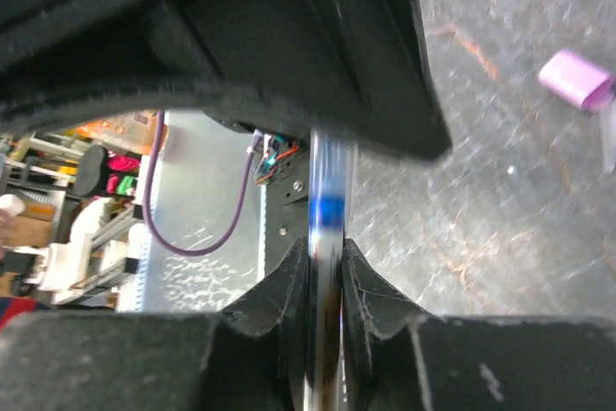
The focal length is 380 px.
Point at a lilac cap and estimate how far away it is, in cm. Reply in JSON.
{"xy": [570, 76], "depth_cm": 24.1}
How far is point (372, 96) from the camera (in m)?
0.11
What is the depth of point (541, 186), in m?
0.25
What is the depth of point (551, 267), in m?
0.24
